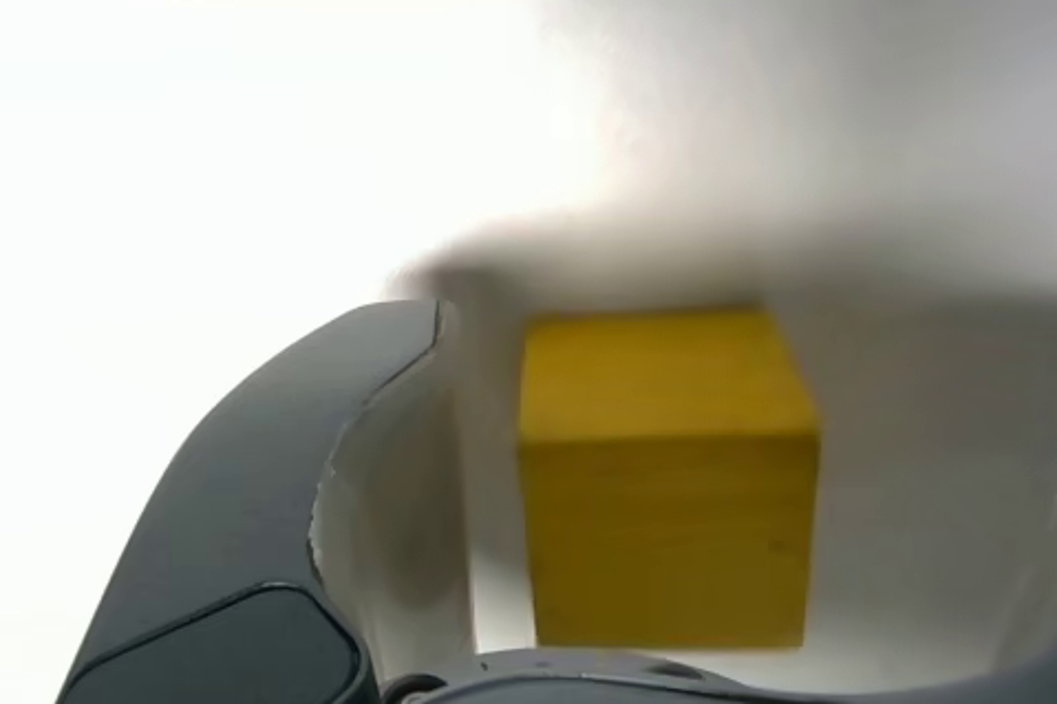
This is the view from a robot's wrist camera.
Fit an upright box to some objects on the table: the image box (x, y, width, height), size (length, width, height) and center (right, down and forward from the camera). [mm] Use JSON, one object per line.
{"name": "yellow wooden block", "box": [521, 311, 298, 338], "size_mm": [39, 37, 40], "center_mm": [21, 18, 139]}

